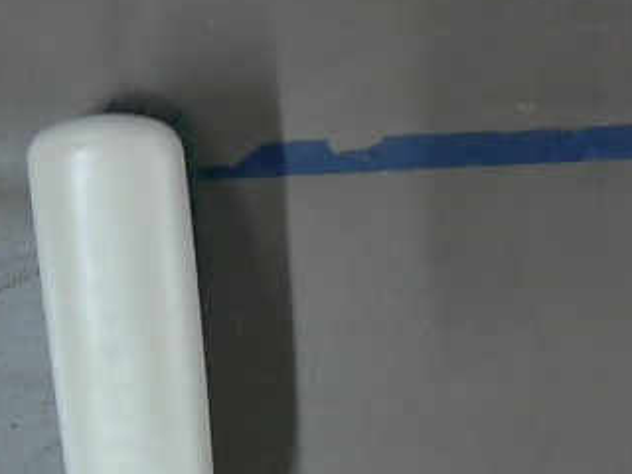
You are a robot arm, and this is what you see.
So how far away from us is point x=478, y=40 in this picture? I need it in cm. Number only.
26.7
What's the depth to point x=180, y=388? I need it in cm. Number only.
24.7
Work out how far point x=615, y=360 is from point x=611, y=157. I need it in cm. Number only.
6.2
